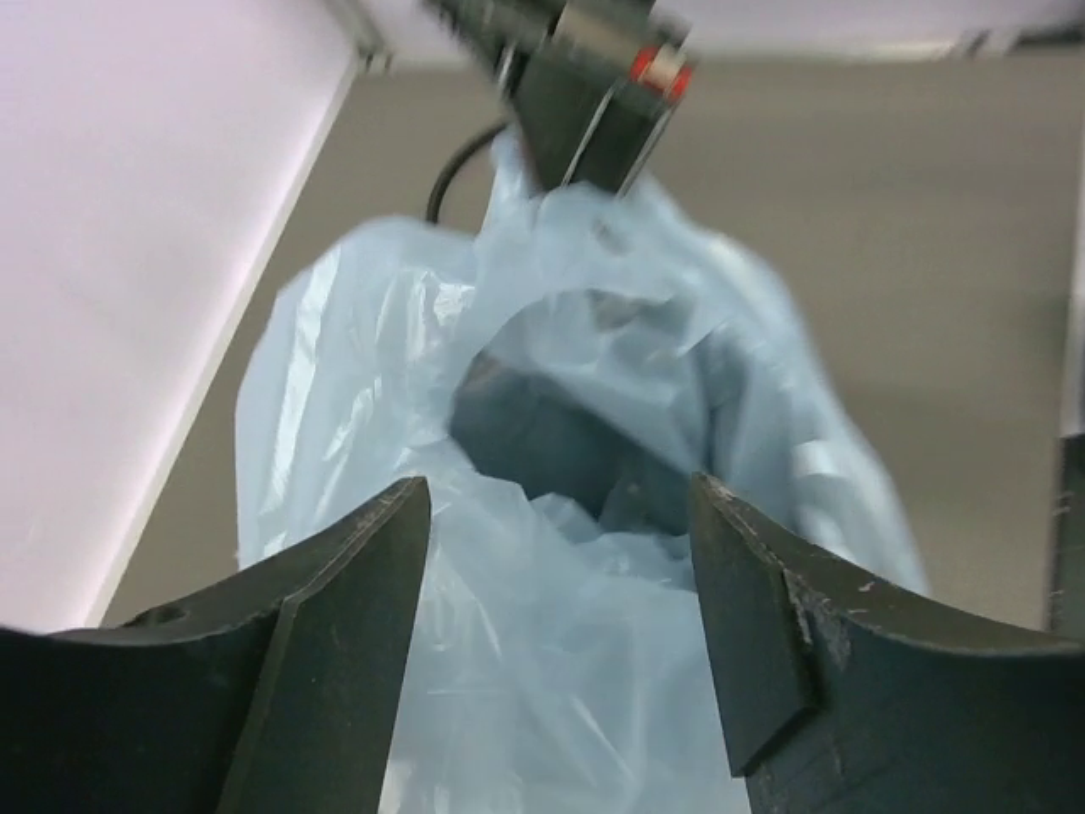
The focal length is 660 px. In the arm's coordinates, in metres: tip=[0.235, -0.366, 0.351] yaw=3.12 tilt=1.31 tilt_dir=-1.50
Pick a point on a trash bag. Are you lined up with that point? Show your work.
Trash bag: pixel (573, 356)
Going straight down, the gripper lands at: (721, 635)
Error right in the picture ≈ -0.016 m
Error up in the picture ≈ 0.071 m
Picture right, in the arm's axes = (cos(yaw), sin(yaw)) = (cos(3.12), sin(3.12)) = (-1.000, 0.022)
Picture up, in the arm's axes = (-sin(yaw), cos(yaw)) = (-0.022, -1.000)
Move = error right × picture right + error up × picture up = -0.016 × (-1.000, 0.022) + 0.071 × (-0.022, -1.000) = (0.014, -0.071) m
New position = tip + move = (0.235, -0.366) + (0.014, -0.071) = (0.249, -0.437) m
Distance to move = √(0.014² + (-0.071)²) = 0.072 m
Lined up (within 0.02 m)? 0.072 ≥ 0.02, so no
